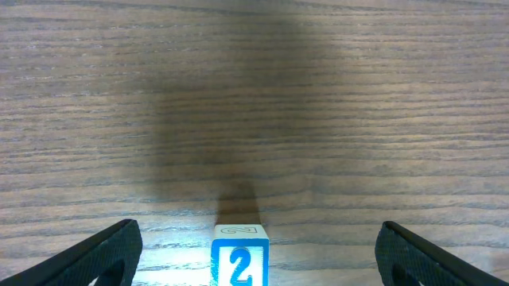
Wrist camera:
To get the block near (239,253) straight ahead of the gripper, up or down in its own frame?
down
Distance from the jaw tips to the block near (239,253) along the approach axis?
0.021 meters
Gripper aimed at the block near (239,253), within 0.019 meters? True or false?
false
